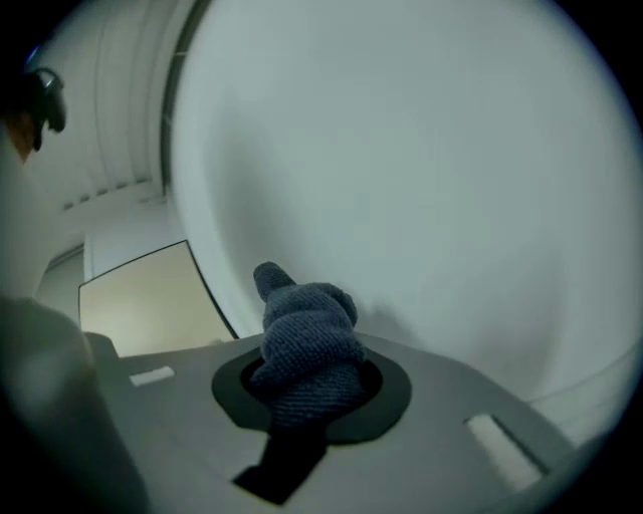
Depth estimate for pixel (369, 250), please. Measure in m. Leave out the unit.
0.09
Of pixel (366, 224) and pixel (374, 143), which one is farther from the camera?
pixel (366, 224)
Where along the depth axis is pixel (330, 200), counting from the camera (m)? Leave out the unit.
0.10
